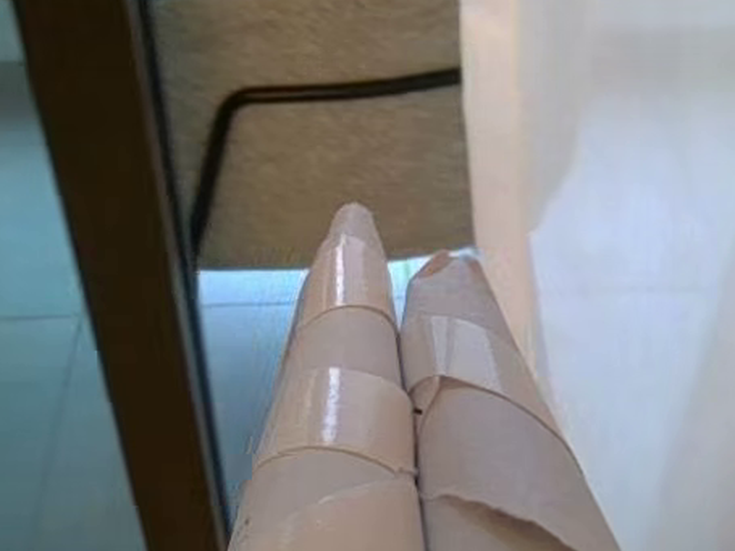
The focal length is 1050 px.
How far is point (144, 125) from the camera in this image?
82.6 centimetres

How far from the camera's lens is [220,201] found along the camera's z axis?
4.300 feet

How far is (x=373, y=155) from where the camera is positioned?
1.297m

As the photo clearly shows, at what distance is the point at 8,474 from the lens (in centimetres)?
112.1

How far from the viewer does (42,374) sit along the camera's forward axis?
1.023m

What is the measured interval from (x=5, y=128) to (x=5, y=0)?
0.110m

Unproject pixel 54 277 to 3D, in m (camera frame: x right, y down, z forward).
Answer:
(-0.286, 0.002, 0.937)

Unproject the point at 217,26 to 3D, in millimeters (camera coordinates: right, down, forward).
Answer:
(-162, -262, 1132)

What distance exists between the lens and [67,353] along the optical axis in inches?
39.38

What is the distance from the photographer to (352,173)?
4.303 ft

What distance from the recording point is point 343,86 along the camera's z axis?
1.209 meters
